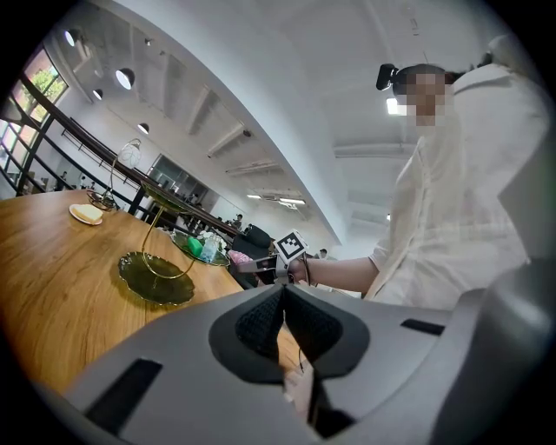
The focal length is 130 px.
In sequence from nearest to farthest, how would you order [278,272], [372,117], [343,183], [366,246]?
[278,272] → [372,117] → [343,183] → [366,246]

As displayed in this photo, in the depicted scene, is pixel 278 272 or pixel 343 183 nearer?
pixel 278 272

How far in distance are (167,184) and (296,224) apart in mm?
5724

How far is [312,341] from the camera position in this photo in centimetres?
6.8

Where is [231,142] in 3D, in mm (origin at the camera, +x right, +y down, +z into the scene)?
(-1627, -2666, 3860)

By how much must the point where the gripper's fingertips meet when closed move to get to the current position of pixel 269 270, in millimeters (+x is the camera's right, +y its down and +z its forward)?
(-35, 77, 224)

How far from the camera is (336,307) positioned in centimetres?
6.4

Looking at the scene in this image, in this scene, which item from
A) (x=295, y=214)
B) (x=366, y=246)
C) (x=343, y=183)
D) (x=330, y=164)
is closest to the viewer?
(x=330, y=164)

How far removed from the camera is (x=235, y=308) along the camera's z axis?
0.068 m

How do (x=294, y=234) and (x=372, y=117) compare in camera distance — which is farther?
(x=372, y=117)

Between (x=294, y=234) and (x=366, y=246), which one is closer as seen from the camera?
(x=294, y=234)

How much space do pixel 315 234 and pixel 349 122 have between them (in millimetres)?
3834

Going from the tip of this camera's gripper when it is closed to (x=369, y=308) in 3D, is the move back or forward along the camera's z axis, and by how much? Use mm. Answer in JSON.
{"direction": "back", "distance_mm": 53}

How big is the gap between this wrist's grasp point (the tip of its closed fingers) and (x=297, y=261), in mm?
232

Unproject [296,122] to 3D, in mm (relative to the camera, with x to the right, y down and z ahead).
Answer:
(257, -1528, 1745)

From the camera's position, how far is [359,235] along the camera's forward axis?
4.037 metres

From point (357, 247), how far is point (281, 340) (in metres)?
4.367

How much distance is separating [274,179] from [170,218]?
13.487ft

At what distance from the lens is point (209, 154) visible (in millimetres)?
4763

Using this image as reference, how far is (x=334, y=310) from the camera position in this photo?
6.1 centimetres

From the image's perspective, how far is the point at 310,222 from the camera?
5326 mm

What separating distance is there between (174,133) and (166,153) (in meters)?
0.857

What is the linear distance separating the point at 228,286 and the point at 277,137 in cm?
173.4

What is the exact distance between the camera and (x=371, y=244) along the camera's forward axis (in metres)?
3.667

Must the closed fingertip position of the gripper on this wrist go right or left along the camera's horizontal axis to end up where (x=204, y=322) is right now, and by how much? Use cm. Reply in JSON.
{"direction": "left", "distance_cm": 4.6}

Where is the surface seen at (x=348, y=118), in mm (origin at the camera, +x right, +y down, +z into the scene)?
(1238, -1857, 1844)

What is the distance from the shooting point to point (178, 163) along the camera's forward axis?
421.9cm
